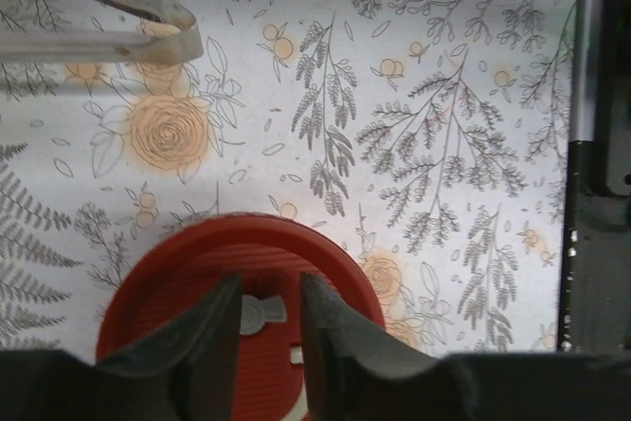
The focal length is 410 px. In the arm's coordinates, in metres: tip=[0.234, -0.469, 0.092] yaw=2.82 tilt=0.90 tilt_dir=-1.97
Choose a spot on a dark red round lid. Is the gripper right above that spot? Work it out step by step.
Dark red round lid: at (261, 247)
Spot straight below the gripper: (265, 277)
Gap right in the picture ≈ -0.002 m
Gap up in the picture ≈ 0.012 m
Picture right, in the arm's axes = (cos(yaw), sin(yaw)) = (cos(2.82), sin(2.82)) = (-0.949, 0.316)
Picture up, in the arm's axes = (-sin(yaw), cos(yaw)) = (-0.316, -0.949)
Move = gap right × picture right + gap up × picture up = -0.002 × (-0.949, 0.316) + 0.012 × (-0.316, -0.949) = (-0.002, -0.012) m
Target = tip + move = (0.234, -0.469) + (-0.002, -0.012) = (0.232, -0.481) m
Distance to move = √((-0.002)² + (-0.012)²) = 0.012 m
Lined up (within 0.02 m)? 0.012 < 0.02, so yes
